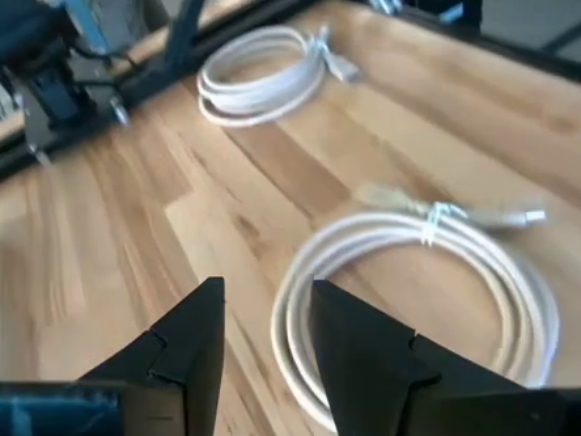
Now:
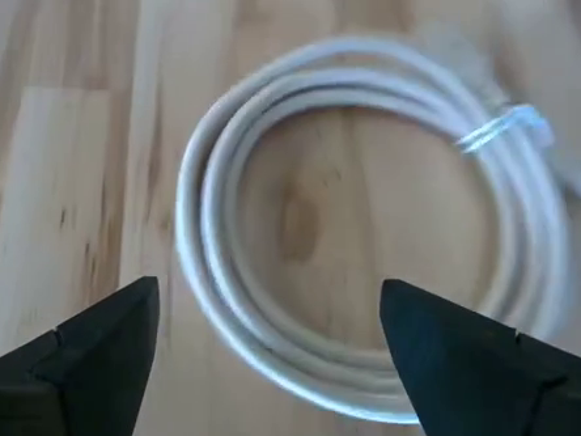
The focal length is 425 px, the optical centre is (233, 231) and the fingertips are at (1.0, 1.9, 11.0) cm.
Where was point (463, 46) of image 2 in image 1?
[383, 190]
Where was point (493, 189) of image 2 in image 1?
[461, 255]
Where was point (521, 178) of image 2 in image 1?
[467, 241]
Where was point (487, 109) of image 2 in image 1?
[420, 217]
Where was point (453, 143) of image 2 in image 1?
[421, 244]
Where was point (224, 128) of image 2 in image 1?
[287, 308]
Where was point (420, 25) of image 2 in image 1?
[355, 192]
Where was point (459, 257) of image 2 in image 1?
[472, 307]
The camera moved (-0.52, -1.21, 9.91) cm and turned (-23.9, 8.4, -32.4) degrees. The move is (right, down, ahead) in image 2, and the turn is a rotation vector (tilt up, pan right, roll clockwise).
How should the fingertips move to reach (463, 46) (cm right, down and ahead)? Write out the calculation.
Match in image 1: (383, 190)
Lens distortion: small
Corrected for the turn = (383, 190) rotated by (23.9, -8.4, 32.4) degrees = (378, 88)
Shift in x = 378 - 463 = -85 px
Pixels from centre = 378 - 233 = 145 px
Depth = (focal length * move right - pixels from centre * move ahead) / shift = (425 * (-0.52) - 145 * 9.91) / (-85) = (-221 - 1436.95) / (-85) = -1657.95 / (-85) = 19.5 cm
Right of the camera: about 10.7 cm
Down from the camera: about -8.6 cm
Offset = (right, down, depth) - fingertips = (10.7, -8.6, 19.5) - (1.0, 1.9, 11.0) = (9.7, -10.5, 8.5) cm
Would closing now pinch that exact spot? no
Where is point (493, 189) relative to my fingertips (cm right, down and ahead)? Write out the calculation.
Match in image 1: (461, 255)
Lens distortion: small
Corrected for the turn = (461, 255) rotated by (23.9, -8.4, 32.4) degrees = (392, 184)
Shift in x = 392 - 493 = -101 px
Pixels from centre = 392 - 233 = 159 px
Depth = (focal length * move right - pixels from centre * move ahead) / shift = (425 * (-0.52) - 159 * 9.91) / (-101) = (-221 - 1575.69) / (-101) = -1796.69 / (-101) = 17.8 cm
Right of the camera: about 11.1 cm
Down from the camera: about -1.8 cm
Offset = (right, down, depth) - fingertips = (11.1, -1.8, 17.8) - (1.0, 1.9, 11.0) = (10.1, -3.7, 6.8) cm
Would closing now pinch that exact spot? no
